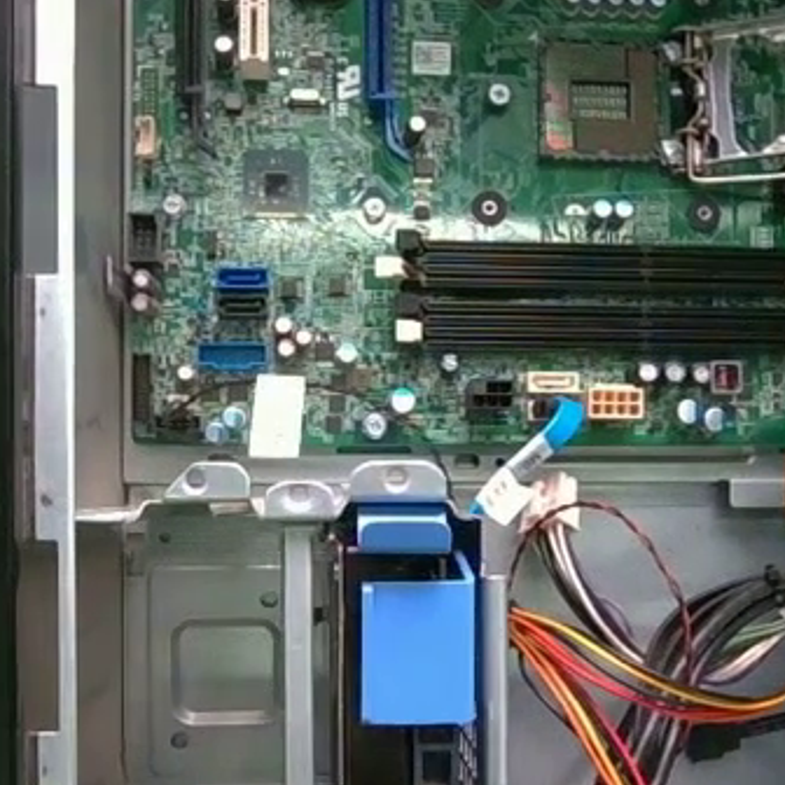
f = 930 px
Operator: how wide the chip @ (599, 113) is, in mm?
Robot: 40 millimeters
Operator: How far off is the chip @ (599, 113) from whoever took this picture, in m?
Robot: 0.315 meters
